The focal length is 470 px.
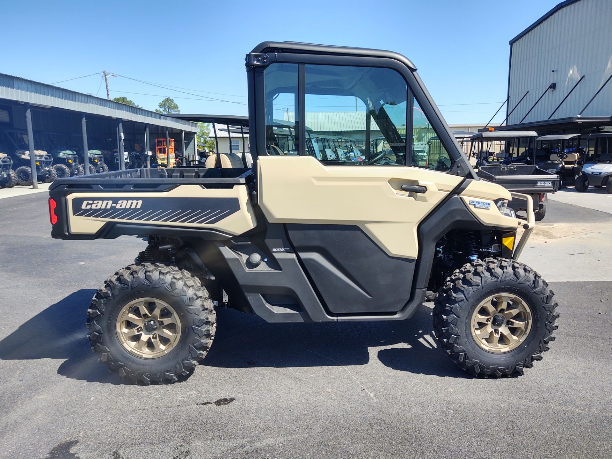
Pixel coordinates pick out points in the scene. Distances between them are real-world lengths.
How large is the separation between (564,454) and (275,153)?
8.79 ft

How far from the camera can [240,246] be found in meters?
3.66

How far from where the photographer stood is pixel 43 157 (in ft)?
68.9

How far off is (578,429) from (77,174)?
24913 millimetres

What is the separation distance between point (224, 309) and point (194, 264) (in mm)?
1392

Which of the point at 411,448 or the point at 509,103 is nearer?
the point at 411,448

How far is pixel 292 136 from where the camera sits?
3502 millimetres

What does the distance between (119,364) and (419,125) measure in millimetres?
2887

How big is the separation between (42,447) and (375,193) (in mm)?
2697

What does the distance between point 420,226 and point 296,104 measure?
1.30 m

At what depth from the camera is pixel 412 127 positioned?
139 inches

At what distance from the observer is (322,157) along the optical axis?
3.52 metres

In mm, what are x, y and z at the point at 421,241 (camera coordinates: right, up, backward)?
(886, -94, -3613)

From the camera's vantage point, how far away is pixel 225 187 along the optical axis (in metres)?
3.58

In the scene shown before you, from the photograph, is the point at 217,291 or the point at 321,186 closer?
the point at 321,186

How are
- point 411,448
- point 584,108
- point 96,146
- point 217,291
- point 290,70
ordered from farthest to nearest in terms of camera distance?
point 96,146, point 584,108, point 217,291, point 290,70, point 411,448

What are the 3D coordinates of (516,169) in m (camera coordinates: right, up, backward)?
(5.91, 1.68, -13.22)

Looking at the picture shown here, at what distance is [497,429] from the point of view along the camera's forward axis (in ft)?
9.96

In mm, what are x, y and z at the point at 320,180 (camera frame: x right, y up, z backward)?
(106, 355, -3443)

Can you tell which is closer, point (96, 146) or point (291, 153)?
point (291, 153)

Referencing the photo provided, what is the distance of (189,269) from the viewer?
13.0 feet

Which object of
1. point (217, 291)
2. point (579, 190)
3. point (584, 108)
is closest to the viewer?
point (217, 291)

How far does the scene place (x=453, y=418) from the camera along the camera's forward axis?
3168mm
